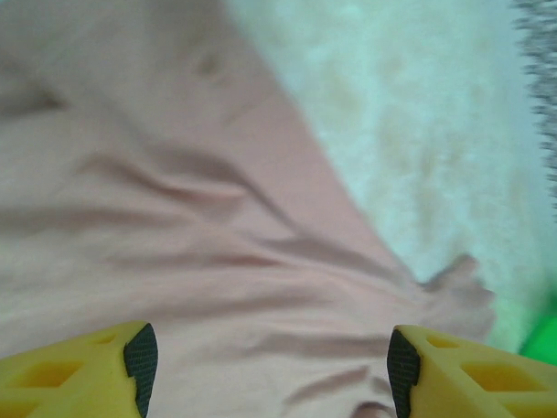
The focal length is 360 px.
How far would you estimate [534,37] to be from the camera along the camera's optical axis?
422 millimetres

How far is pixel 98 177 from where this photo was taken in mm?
186

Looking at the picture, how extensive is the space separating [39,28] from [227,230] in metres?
0.145

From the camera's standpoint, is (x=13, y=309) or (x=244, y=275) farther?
(x=244, y=275)

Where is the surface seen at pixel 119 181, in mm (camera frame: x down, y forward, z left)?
(-15, 192, 86)

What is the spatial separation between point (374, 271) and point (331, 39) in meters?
0.207

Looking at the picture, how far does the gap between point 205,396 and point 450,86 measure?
15.56 inches

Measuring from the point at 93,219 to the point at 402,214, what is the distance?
0.287m

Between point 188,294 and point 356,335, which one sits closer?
point 188,294

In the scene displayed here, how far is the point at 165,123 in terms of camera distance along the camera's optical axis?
206 millimetres

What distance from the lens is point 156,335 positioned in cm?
21.0

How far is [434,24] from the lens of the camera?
37.7cm

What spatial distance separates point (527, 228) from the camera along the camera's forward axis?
0.602 metres

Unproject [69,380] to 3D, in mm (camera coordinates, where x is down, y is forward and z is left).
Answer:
(30, 62, 37)

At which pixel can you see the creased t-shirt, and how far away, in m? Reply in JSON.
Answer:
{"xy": [166, 217], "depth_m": 0.211}

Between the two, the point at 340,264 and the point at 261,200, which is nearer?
the point at 261,200

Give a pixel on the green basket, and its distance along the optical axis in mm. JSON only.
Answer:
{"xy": [550, 338], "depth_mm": 632}

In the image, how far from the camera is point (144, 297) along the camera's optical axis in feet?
0.673

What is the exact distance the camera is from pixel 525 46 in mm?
433
